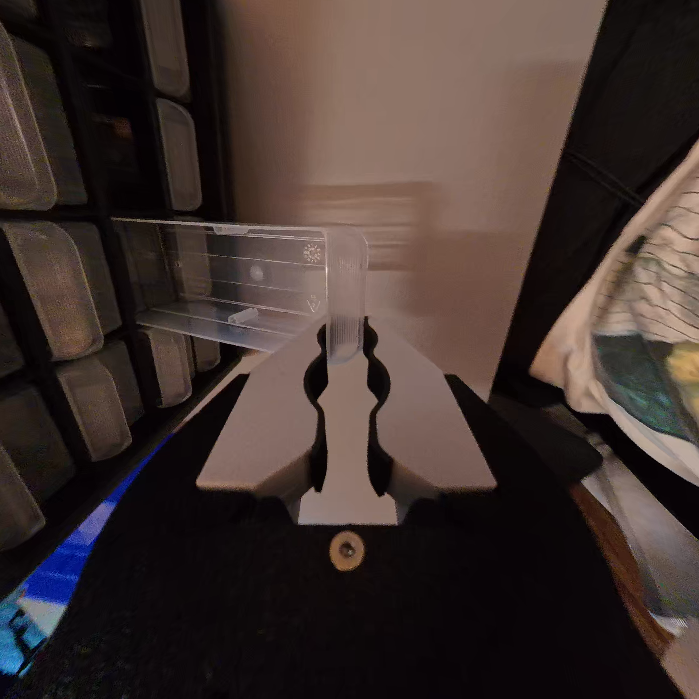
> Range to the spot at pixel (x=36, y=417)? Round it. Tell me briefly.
Close to 12 cm.
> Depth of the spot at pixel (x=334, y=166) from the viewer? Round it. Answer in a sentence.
I'd estimate 22 cm.
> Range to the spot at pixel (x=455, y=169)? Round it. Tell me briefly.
Roughly 21 cm.
